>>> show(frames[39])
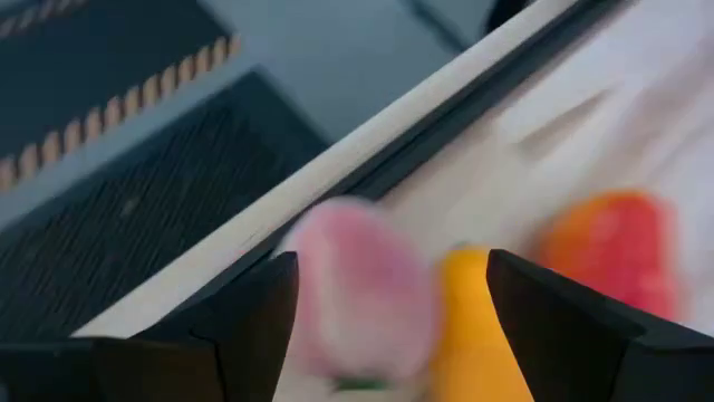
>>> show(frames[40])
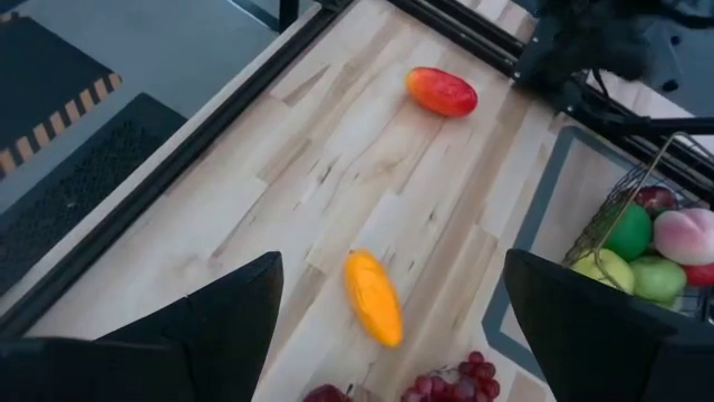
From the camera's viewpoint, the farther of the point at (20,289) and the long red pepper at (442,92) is the long red pepper at (442,92).
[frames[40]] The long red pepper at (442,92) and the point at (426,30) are 7 inches apart.
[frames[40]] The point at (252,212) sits 18 inches from the camera.
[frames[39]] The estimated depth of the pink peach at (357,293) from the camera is 5 inches.
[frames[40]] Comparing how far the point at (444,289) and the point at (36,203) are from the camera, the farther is the point at (36,203).
